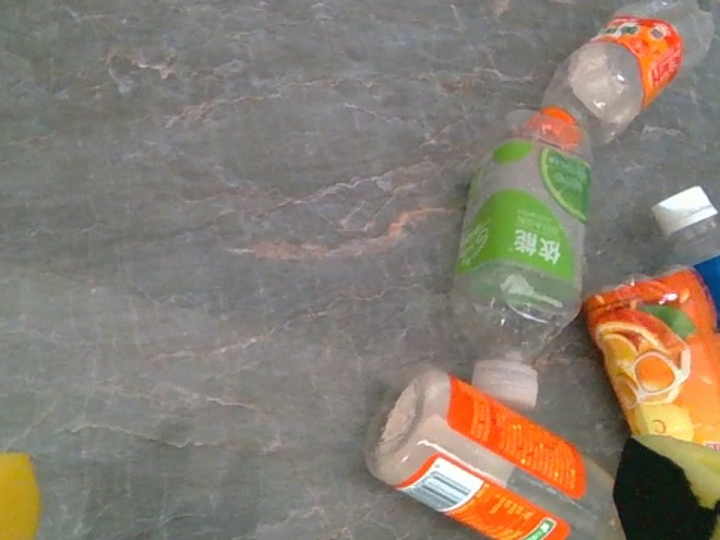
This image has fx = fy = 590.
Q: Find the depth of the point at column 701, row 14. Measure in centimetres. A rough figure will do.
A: 40 centimetres.
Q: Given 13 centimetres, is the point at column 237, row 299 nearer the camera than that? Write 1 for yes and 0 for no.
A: 0
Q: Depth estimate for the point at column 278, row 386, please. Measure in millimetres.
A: 301 millimetres.
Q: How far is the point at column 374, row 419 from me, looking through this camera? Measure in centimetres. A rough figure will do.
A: 31 centimetres.
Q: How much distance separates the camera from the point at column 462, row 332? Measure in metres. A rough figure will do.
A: 0.34 metres.
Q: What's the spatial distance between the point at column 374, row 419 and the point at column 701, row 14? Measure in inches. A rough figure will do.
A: 13 inches.
